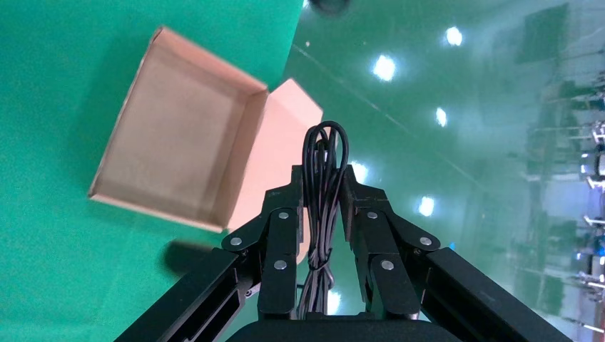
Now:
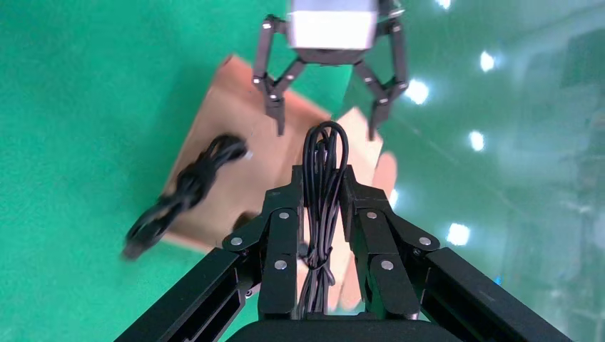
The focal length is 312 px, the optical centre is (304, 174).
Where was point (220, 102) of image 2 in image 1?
[156, 73]
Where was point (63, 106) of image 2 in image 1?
out of view
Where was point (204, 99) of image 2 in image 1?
[139, 69]
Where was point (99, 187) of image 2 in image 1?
[31, 155]
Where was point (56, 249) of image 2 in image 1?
out of view
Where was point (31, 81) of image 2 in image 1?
out of view
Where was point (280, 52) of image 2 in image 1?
[219, 23]
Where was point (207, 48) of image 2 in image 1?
[140, 18]
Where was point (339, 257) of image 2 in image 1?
hidden
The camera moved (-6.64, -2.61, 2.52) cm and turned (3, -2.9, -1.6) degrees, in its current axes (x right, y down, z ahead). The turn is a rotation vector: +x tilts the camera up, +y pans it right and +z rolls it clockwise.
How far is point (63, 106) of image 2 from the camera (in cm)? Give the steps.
In image 1: out of view, so can't triangulate
Estimated depth: about 33.3 cm
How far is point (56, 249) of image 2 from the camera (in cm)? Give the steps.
In image 1: out of view, so can't triangulate
Estimated depth: about 32.5 cm
